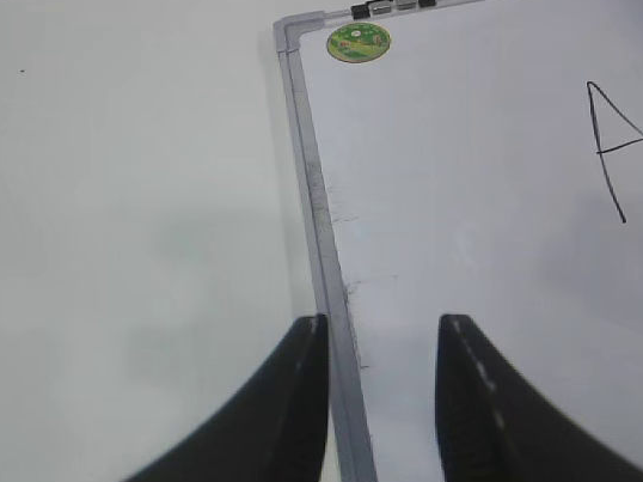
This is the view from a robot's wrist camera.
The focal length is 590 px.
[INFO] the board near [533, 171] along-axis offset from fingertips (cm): 28
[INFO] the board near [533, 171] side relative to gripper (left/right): right
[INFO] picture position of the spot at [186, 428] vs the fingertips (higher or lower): lower
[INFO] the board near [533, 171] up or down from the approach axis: down
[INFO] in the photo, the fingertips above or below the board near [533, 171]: below
